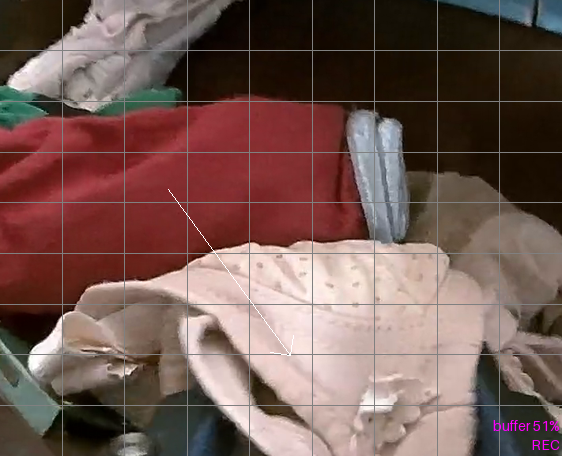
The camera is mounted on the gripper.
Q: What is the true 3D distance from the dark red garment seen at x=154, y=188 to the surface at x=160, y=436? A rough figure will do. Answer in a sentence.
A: As the crow flies, the dark red garment seen at x=154, y=188 to the surface at x=160, y=436 is 0.07 metres.
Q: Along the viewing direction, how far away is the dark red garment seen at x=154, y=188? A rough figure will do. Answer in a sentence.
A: In this image, the depth of the dark red garment seen at x=154, y=188 is roughly 0.13 metres.
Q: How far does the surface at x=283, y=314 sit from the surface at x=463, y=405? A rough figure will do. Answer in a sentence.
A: The surface at x=463, y=405 and the surface at x=283, y=314 are 0.04 metres apart.
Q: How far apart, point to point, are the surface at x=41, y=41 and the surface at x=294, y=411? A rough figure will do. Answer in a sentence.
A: Taking depth into account, the surface at x=41, y=41 and the surface at x=294, y=411 are 0.29 metres apart.
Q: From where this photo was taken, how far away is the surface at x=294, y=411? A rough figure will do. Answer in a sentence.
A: Looking through the camera, the surface at x=294, y=411 is about 0.09 metres away.
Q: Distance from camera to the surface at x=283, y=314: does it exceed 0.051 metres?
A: yes
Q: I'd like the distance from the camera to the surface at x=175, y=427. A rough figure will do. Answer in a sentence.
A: From the lens, the surface at x=175, y=427 is about 0.09 metres away.
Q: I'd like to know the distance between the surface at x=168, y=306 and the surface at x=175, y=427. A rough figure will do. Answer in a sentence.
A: Taking depth into account, the surface at x=168, y=306 and the surface at x=175, y=427 are 0.03 metres apart.
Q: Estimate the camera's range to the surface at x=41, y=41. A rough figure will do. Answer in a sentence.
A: From the lens, the surface at x=41, y=41 is about 0.27 metres away.
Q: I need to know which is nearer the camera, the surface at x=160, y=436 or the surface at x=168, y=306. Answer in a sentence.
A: Comparing how far the surface at x=160, y=436 and the surface at x=168, y=306 are from the camera, the nearer is the surface at x=160, y=436.
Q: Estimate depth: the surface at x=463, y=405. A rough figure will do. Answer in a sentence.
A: The estimated depth of the surface at x=463, y=405 from the camera is 0.09 metres.
